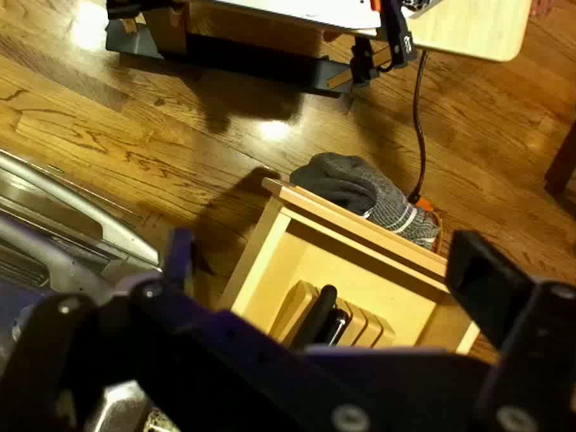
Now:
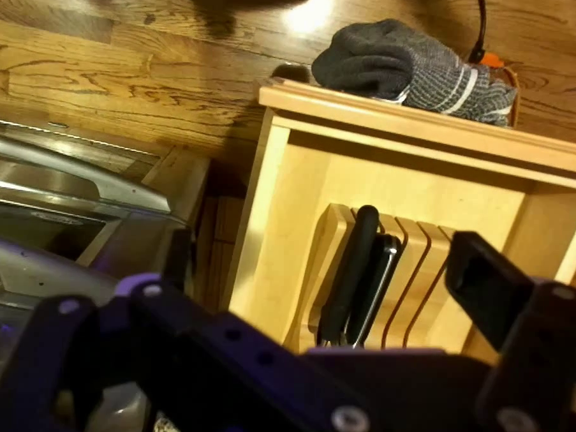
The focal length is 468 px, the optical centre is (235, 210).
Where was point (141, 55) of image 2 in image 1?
[144, 128]
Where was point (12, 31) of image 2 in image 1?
[36, 80]
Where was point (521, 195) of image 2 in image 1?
[433, 304]
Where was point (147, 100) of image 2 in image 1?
[138, 167]
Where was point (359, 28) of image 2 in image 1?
[334, 157]
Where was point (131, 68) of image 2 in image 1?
[132, 137]
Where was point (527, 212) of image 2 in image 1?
[436, 316]
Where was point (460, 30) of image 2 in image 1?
[404, 175]
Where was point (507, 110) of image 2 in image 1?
[432, 239]
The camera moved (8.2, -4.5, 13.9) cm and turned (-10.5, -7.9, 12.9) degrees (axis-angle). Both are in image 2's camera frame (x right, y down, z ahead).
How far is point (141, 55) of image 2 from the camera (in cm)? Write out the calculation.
Same point in image 1: (144, 128)
Lens distortion: small
Corrected for the turn = (144, 128) rotated by (10.5, 7.9, -12.9) degrees = (180, 55)
Shift in x = 180 - 141 = 39 px
Pixels from centre = 180 - 235 = -55 px
Depth = (focal length * move right - pixels from centre * move ahead) / shift = (468 * 8.2 - (-55) * 13.9) / 39 = (3837.6 - (-764.5)) / 39 = 4602.1 / 39 = 118.0 cm
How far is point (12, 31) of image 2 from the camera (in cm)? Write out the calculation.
Same point in image 1: (36, 80)
Lens distortion: small
Corrected for the turn = (36, 80) rotated by (10.5, 7.9, -12.9) degrees = (65, 35)
Shift in x = 65 - 12 = 53 px
Pixels from centre = 65 - 235 = -170 px
Depth = (focal length * move right - pixels from centre * move ahead) / shift = (468 * 8.2 - (-170) * 13.9) / 53 = (3837.6 - (-2363)) / 53 = 6200.6 / 53 = 117.0 cm
